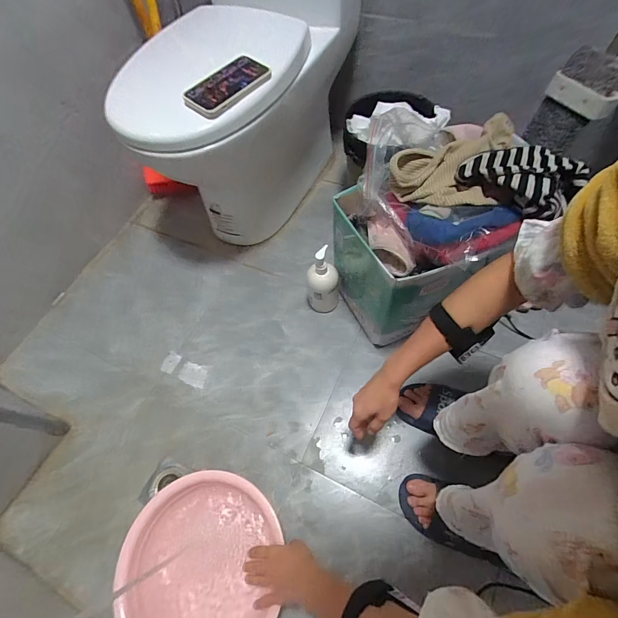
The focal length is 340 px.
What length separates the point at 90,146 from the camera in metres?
0.89

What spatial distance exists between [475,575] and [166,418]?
2.215 feet

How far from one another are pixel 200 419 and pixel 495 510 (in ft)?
2.04

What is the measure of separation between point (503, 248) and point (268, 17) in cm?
75.9

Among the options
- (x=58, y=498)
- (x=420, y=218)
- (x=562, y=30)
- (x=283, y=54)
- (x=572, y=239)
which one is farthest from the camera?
(x=283, y=54)

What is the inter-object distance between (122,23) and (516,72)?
100.4 centimetres

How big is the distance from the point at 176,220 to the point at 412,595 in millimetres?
1049

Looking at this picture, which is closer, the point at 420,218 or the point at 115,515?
the point at 420,218

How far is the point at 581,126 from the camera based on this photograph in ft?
2.24

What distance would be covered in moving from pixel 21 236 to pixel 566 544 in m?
1.10

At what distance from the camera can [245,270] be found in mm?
955

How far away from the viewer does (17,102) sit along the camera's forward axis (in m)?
0.73

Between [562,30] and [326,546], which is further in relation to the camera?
[562,30]

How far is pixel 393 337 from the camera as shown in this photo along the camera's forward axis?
796 mm

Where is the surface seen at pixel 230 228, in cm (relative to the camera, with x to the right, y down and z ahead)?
(-21.7, -22.3, 94.6)

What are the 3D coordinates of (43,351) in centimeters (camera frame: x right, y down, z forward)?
(-66.6, 10.6, 85.4)

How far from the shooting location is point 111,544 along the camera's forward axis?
26.12 inches

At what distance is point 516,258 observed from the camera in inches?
15.86

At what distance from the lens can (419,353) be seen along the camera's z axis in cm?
49.1

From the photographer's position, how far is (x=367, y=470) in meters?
0.69

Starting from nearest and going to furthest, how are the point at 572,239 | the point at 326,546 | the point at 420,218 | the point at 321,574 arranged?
the point at 572,239 < the point at 321,574 < the point at 420,218 < the point at 326,546

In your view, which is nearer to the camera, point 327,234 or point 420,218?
point 420,218

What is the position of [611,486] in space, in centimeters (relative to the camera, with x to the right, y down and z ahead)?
(22.3, 13.1, 25.1)
